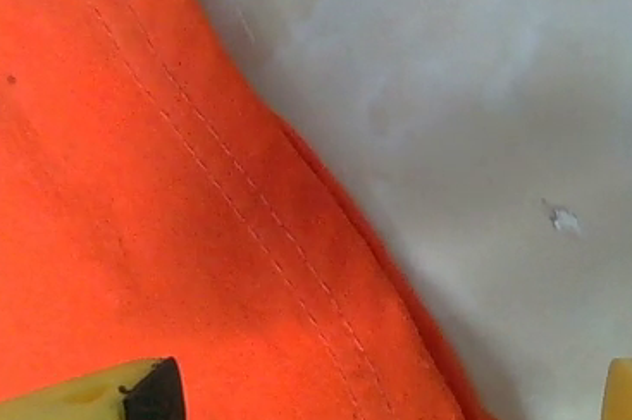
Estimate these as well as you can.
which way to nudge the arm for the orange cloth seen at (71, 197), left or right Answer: Left.
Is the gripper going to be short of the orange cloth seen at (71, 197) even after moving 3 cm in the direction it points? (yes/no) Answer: Yes.
